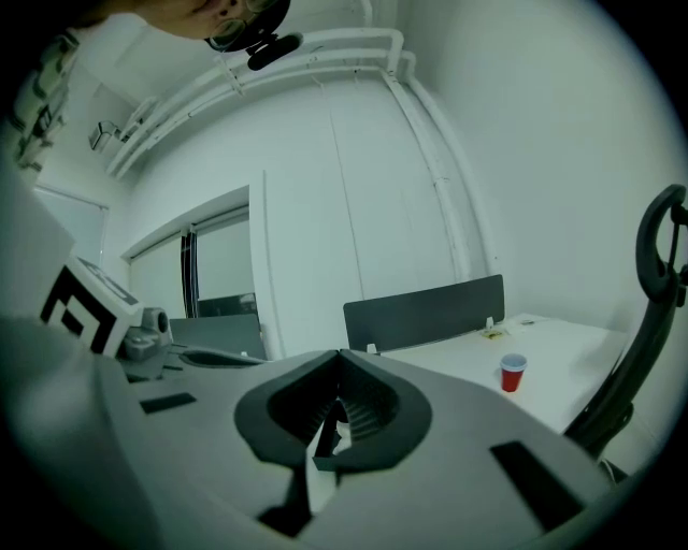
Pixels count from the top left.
Prompt: Are the camera and the spot at x=248, y=174 separated by more than 57 centimeters? Write 1 for yes and 0 for no.
Response: 1

Prompt: the camera and the spot at x=416, y=328 more than 31 centimeters apart? Write 1 for yes and 0 for no.
Response: 1

Prompt: How far are the spot at x=495, y=265 and the spot at x=481, y=362 from each other? In centimeters, please. Number only.
Response: 54.6

Prompt: Would you say the spot at x=481, y=362 sits under 21 centimeters away from the camera? Write 1 for yes and 0 for no.
Response: 0

Prompt: Between the spot at x=212, y=345 and the spot at x=220, y=164, which is further from where the shot was taken?
Response: spot at x=220, y=164

Prompt: Depth estimate for the spot at x=495, y=265, please. In centimeters, please. Number only.
Response: 67.7

